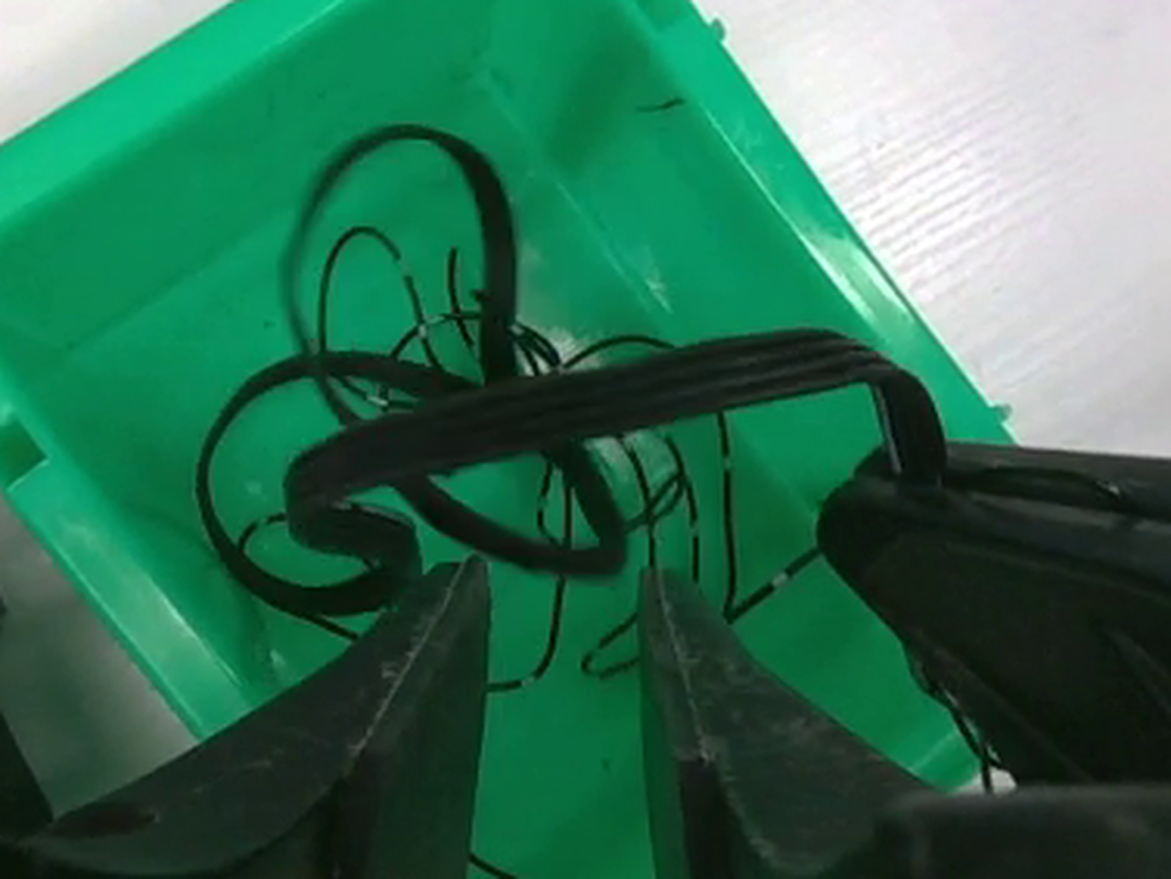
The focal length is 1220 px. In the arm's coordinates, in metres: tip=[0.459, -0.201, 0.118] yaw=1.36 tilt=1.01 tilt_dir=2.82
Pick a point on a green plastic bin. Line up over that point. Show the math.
Green plastic bin: pixel (72, 296)
Spot straight below the gripper: (499, 592)
Offset right in the picture ≈ -0.075 m
Offset up in the picture ≈ 0.049 m
Picture right, in the arm's axes = (cos(yaw), sin(yaw)) = (cos(1.36), sin(1.36)) = (0.209, 0.978)
Picture up, in the arm's axes = (-sin(yaw), cos(yaw)) = (-0.978, 0.209)
Move = offset right * picture right + offset up * picture up = -0.075 * (0.209, 0.978) + 0.049 * (-0.978, 0.209) = (-0.064, -0.063) m
Goal = tip + move = (0.459, -0.201) + (-0.064, -0.063) = (0.395, -0.264) m
Distance to move = sqrt((-0.064)^2 + (-0.063)^2) = 0.090 m
Already lined up (within 0.02 m)? 0.090 >= 0.02, so no
